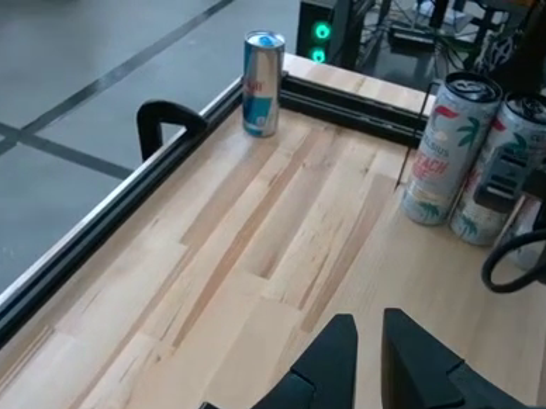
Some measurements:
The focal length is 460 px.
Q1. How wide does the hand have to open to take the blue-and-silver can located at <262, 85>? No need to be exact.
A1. approximately 5 centimetres

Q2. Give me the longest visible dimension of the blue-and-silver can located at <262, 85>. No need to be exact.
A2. approximately 14 centimetres

